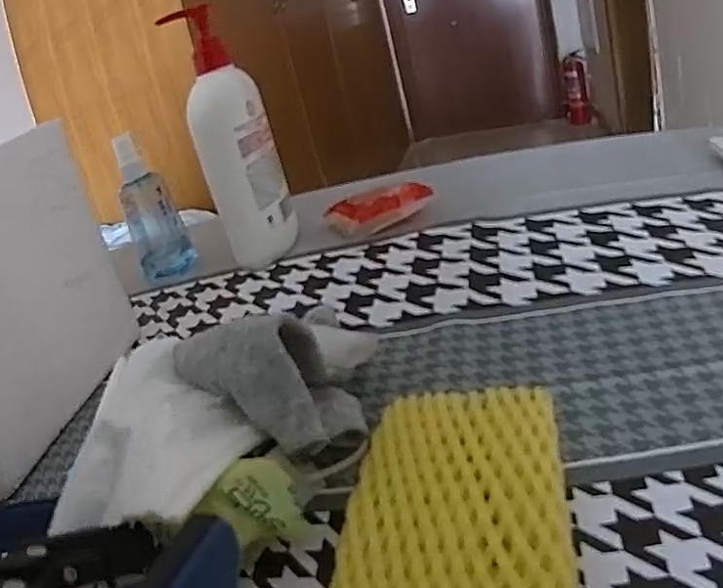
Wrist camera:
Between the spot at pixel column 595, row 347 and the spot at pixel column 409, row 353, the lens is nearest to the spot at pixel column 595, row 347.
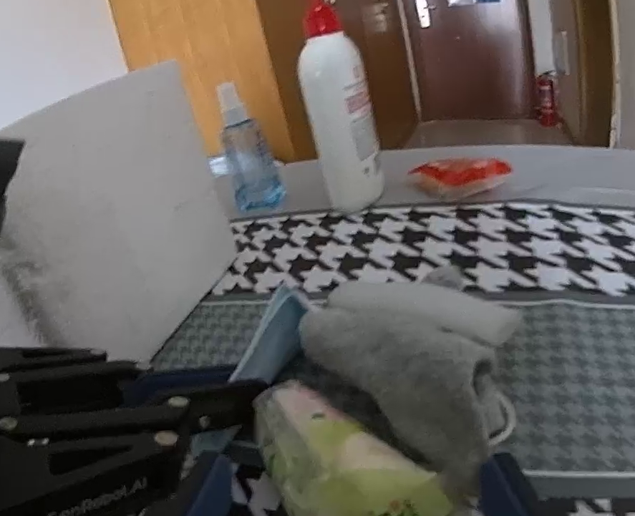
Between the spot at pixel column 60, row 374 and the spot at pixel column 105, row 184, the lens is nearest to the spot at pixel column 60, row 374.
